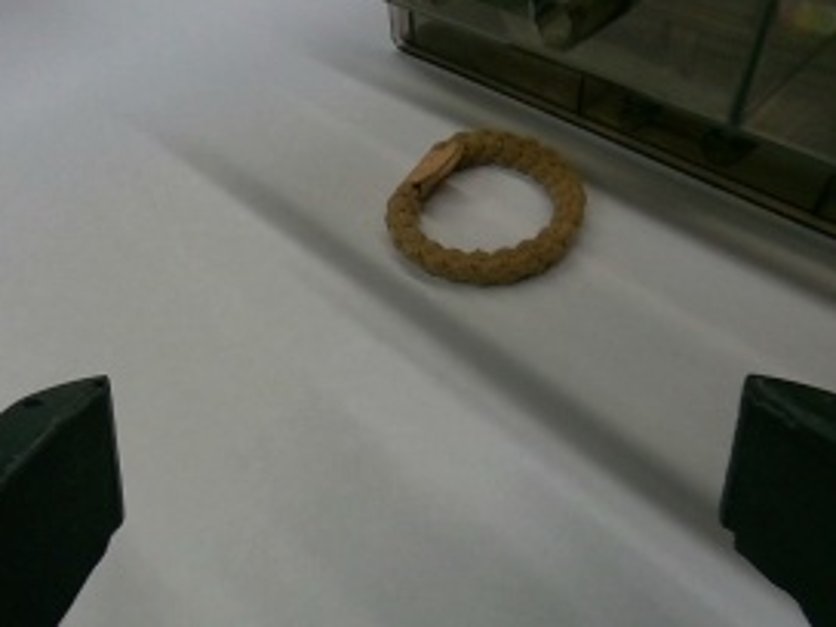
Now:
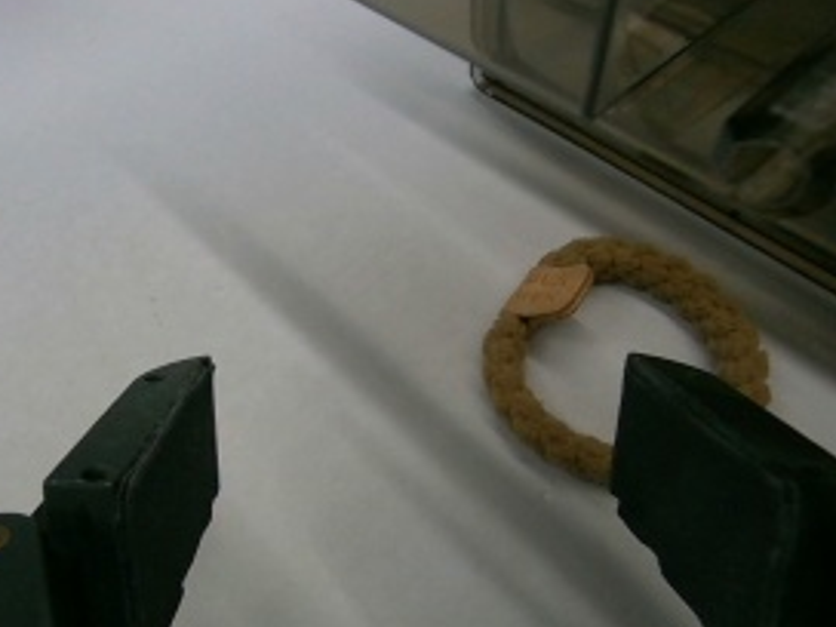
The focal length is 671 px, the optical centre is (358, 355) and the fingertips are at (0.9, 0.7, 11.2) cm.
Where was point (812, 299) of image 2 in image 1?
[638, 165]
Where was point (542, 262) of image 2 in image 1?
[432, 150]
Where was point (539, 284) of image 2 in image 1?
[427, 162]
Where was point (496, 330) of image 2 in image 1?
[395, 194]
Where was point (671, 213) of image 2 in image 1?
[537, 119]
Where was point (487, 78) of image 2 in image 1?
[404, 39]
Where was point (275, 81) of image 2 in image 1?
[247, 59]
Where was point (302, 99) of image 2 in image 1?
[267, 69]
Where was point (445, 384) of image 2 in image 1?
[362, 236]
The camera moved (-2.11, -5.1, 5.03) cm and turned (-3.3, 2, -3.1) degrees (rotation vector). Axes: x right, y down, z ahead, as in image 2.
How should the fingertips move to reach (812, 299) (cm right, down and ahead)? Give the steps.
In image 1: (638, 165)
Lens distortion: small
Corrected for the turn = (638, 165) rotated by (3.3, -2, 3.1) degrees = (626, 141)
Disparity in x = 626 - 812 = -186 px
Pixels from centre = 626 - 358 = 268 px
Depth = (focal length * move right - pixels from centre * move ahead) / disparity = (671 * (-2.11) - 268 * 5.03) / (-186) = (-1415.81 - 1348.04) / (-186) = -2763.85 / (-186) = 14.9 cm
Right of the camera = (x - centre x) * depth / focal length = (812 - 358) * 14.9 / 671 = 10.1 cm
Down from the camera = (y - centre y) * depth / focal length = (299 - 355) * 14.9 / 671 = -1.2 cm
Offset = (right, down, depth) - fingertips = (10.1, -1.2, 14.9) - (0.9, 0.7, 11.2) = (9.2, -1.9, 3.7) cm
Is that point where the fingertips would close? no
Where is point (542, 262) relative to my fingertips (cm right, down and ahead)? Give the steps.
In image 1: (432, 150)
Lens distortion: small
Corrected for the turn = (432, 150) rotated by (3.3, -2, 3.1) degrees = (422, 112)
Disparity in y = 112 - 262 = -150 px
Pixels from centre = 112 - 355 = -243 px
Depth = (focal length * move down - pixels from centre * move ahead) / disparity = (671 * (-5.1) - (-243) * 5.03) / (-150) = (-3422.1 - (-1222.29)) / (-150) = -2199.81 / (-150) = 14.7 cm
Right of the camera = (x - centre x) * depth / focal length = (542 - 358) * 14.7 / 671 = 4.0 cm
Down from the camera = (y - centre y) * depth / focal length = (262 - 355) * 14.7 / 671 = -2.0 cm
Offset = (right, down, depth) - fingertips = (4.0, -2.0, 14.7) - (0.9, 0.7, 11.2) = (3.1, -2.7, 3.5) cm
Is that point where the fingertips would close? no
